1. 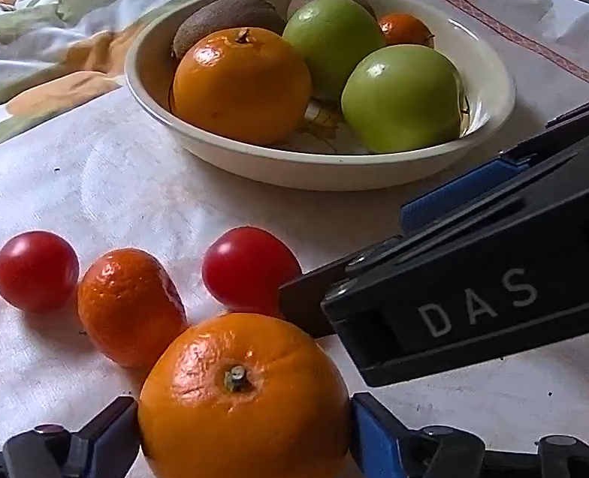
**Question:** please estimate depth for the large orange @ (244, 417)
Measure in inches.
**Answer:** 4.9

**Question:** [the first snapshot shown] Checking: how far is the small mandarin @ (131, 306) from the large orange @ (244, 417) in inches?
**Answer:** 2.5

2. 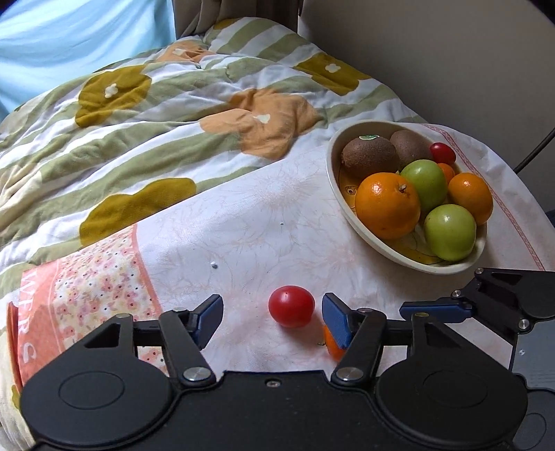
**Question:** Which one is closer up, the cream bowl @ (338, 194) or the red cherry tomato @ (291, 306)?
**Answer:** red cherry tomato

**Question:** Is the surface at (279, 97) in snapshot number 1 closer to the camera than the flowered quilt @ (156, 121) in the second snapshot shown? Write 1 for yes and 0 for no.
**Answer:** 1

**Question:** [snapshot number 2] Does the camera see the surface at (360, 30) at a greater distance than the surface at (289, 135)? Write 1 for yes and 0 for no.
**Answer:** 1

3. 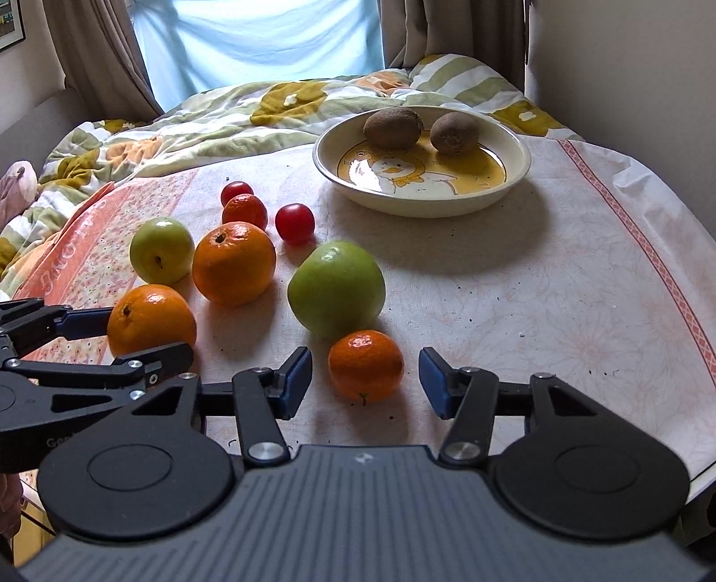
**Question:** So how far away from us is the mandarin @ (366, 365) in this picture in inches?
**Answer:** 5.9

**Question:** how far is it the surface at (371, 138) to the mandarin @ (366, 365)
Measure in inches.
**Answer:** 10.0

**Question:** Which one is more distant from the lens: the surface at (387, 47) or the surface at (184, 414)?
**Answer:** surface at (387, 47)

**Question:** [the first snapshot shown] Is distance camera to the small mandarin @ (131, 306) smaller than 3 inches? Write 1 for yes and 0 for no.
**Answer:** 0

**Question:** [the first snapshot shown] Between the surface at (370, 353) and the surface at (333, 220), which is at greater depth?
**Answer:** surface at (333, 220)

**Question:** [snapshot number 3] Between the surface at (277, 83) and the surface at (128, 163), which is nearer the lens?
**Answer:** surface at (128, 163)

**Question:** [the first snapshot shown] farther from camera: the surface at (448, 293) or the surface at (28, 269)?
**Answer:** surface at (28, 269)

